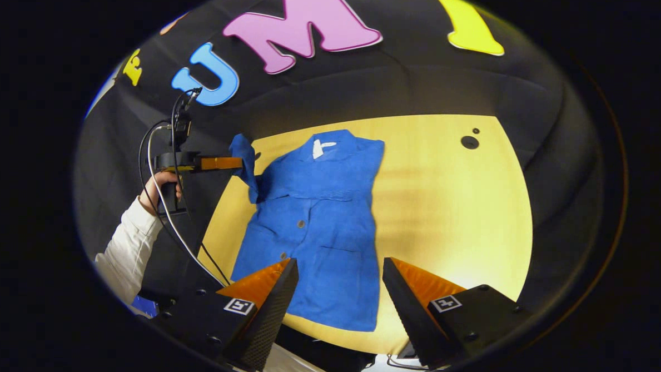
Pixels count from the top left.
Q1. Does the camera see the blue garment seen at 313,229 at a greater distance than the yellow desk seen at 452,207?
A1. Yes.

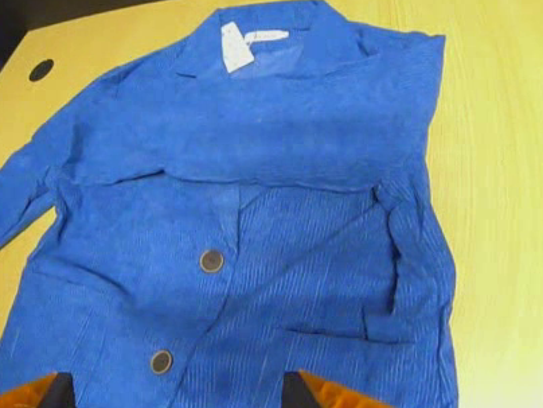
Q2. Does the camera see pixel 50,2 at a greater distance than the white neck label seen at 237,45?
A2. Yes.

